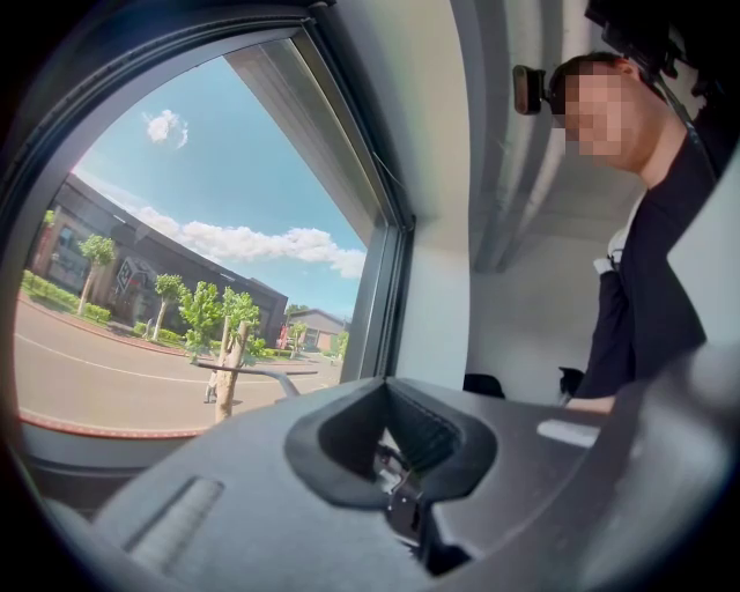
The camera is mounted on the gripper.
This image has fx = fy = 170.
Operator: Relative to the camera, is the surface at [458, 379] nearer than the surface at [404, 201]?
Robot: Yep
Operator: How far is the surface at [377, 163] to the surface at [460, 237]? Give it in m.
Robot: About 0.459m
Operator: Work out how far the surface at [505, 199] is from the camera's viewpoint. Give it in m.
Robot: About 0.762m
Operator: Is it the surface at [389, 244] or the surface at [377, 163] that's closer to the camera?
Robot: The surface at [377, 163]
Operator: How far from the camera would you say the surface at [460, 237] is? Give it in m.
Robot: About 0.693m
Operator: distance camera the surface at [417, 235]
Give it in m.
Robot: About 0.758m
